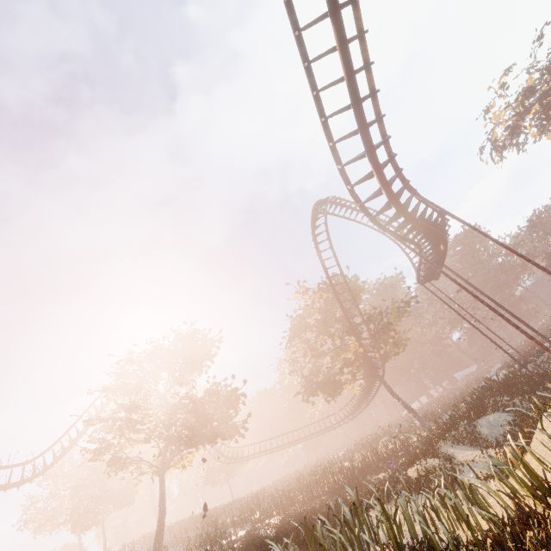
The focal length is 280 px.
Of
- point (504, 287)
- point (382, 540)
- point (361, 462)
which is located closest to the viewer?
point (382, 540)

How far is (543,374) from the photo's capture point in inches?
695

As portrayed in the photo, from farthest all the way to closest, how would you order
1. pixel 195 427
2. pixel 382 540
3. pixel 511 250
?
pixel 195 427 → pixel 511 250 → pixel 382 540

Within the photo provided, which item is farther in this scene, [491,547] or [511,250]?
[511,250]

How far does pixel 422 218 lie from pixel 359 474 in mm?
18278

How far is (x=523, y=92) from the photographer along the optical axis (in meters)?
34.7

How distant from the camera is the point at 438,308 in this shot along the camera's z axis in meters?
77.0

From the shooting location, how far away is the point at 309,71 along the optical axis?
9.92 m

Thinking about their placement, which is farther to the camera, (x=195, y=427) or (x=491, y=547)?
(x=195, y=427)

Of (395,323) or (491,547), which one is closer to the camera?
(491,547)

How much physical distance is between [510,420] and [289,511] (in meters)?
14.7

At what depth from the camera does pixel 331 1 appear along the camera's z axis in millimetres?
8297

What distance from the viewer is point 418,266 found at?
62.5ft

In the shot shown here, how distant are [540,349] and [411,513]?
21.4 m

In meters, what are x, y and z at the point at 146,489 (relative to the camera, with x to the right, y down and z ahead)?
(-29.30, 48.71, 62.72)

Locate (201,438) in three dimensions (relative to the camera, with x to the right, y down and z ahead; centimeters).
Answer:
(-532, 1165, 1967)

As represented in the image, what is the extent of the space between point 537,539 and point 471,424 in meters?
13.7

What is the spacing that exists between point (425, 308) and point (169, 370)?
253ft

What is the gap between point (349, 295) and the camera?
33500 millimetres

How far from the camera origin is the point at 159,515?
17562 millimetres

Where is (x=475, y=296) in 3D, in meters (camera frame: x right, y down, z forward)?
(8.04, 0.85, 11.06)

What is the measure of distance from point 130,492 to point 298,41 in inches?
2173

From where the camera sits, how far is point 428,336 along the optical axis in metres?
69.0
